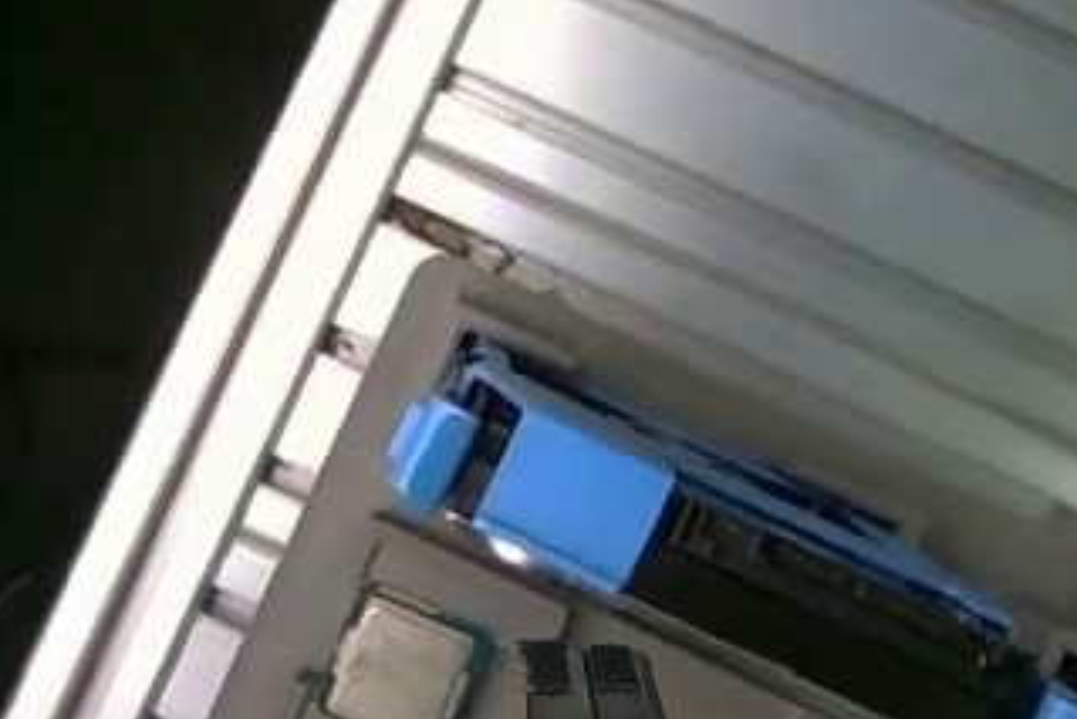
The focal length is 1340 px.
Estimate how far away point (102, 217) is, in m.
1.199
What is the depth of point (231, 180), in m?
1.199
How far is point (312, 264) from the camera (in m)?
0.371
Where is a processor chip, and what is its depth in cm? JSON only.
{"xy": [400, 666], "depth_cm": 34.7}
